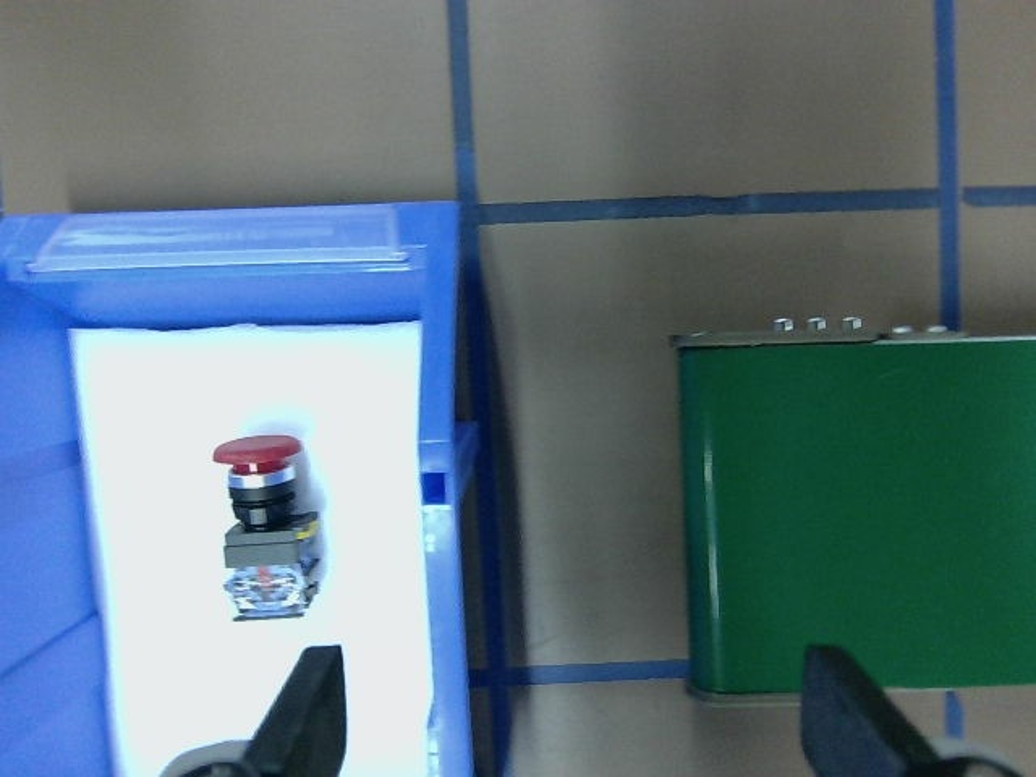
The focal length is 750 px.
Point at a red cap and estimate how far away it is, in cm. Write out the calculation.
Location: (261, 454)
Endpoints: (214, 454), (295, 454)
Size in pixels = 295 − 214 = 81 px
True size ≈ 3.4 cm
Distance from the camera = focal length × true size ÷ size in pixels = 750 × 3.4 ÷ 81 = 31.5 cm
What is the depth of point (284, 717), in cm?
11.8
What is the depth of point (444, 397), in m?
0.254
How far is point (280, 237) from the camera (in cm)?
31.9
